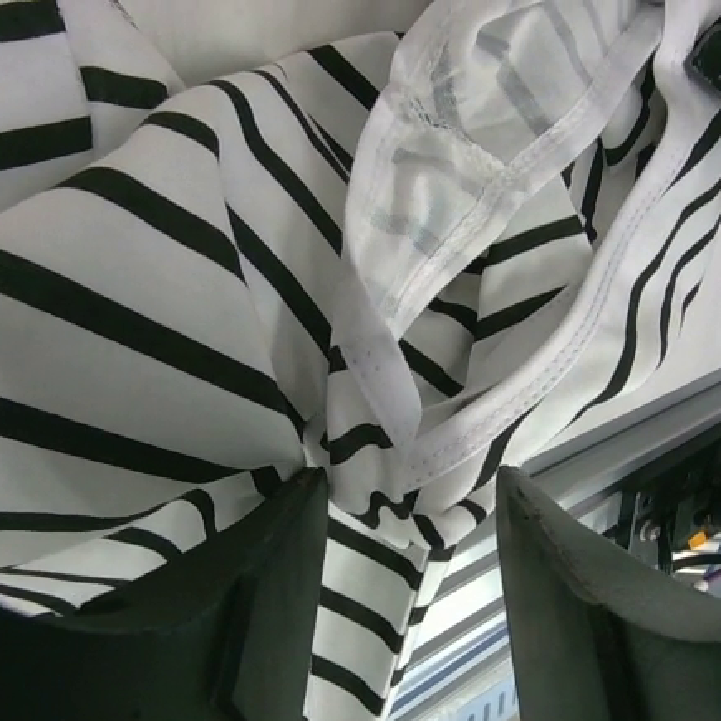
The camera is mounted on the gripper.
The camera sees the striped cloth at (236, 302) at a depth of 130 mm.
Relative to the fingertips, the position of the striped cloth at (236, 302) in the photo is higher.
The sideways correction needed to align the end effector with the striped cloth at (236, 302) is 35 mm left.
